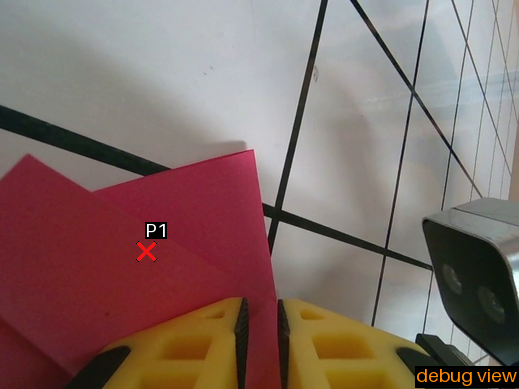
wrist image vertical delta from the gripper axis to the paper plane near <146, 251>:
Up 29 millimeters
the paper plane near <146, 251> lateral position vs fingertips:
Left 27 millimeters
